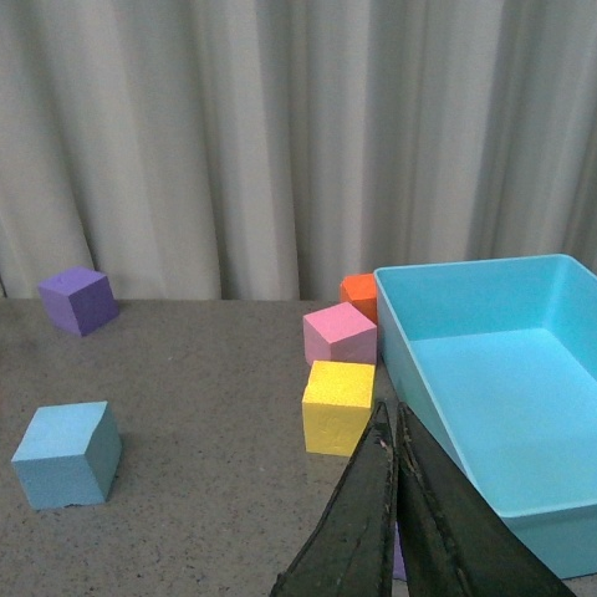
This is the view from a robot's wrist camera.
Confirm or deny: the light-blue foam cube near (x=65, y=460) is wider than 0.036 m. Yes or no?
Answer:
yes
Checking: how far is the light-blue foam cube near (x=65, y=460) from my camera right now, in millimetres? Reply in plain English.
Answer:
Along the camera's viewing axis, the light-blue foam cube near (x=65, y=460) is 376 mm out.
